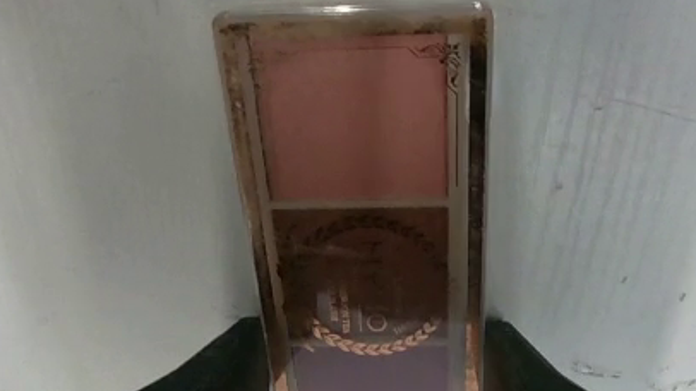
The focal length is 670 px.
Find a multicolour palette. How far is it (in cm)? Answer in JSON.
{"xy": [355, 102], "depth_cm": 11.9}
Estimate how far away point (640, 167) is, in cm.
12.8
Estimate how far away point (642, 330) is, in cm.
14.7
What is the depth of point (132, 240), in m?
0.14
